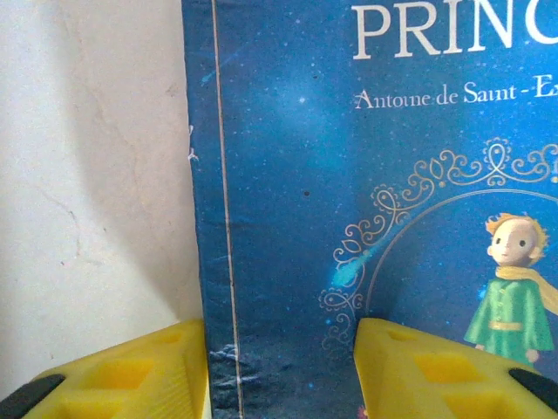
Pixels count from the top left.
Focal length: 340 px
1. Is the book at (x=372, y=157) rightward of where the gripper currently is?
yes
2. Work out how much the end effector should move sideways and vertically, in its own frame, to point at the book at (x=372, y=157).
right by 0.8 inches, up by 1.8 inches
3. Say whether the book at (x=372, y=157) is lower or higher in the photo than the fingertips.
higher
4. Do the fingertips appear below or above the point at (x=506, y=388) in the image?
above
